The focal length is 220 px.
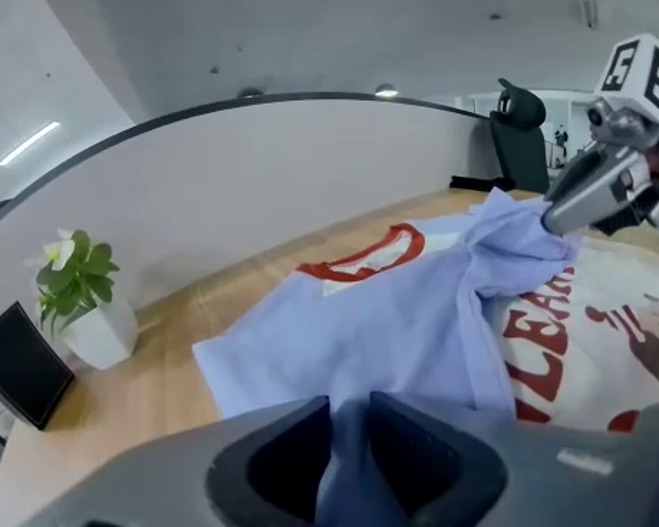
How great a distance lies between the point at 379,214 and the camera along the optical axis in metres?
0.443

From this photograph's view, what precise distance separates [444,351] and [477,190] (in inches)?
24.74

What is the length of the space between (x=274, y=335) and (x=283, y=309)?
0.121 feet

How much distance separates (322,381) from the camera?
0.122 meters

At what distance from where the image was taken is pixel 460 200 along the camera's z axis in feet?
1.523

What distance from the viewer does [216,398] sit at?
0.386ft

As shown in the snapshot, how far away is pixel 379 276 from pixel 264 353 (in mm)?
120

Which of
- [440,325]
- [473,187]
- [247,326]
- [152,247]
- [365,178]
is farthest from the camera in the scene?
[473,187]

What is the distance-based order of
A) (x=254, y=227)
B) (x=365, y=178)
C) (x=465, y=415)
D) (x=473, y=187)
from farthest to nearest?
(x=473, y=187) > (x=365, y=178) > (x=254, y=227) > (x=465, y=415)

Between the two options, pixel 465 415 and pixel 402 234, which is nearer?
pixel 465 415

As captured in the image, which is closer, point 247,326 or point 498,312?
point 498,312

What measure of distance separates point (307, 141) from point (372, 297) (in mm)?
316

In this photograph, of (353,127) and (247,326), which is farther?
(353,127)

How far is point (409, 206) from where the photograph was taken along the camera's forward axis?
0.474 metres

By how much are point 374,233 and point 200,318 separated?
27.5 centimetres

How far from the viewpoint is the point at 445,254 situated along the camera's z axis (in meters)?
0.195

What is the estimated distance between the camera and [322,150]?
0.380 meters

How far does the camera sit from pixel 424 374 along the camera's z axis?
0.113 m

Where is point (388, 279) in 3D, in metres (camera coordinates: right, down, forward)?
(0.052, 0.014, 0.188)

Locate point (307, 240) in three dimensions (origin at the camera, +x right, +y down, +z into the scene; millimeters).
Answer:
(-37, -40, 378)

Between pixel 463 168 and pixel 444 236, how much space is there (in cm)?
54.8

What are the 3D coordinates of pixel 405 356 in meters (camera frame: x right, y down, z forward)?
(0.048, 0.059, 0.123)

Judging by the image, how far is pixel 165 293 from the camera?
11.76 inches
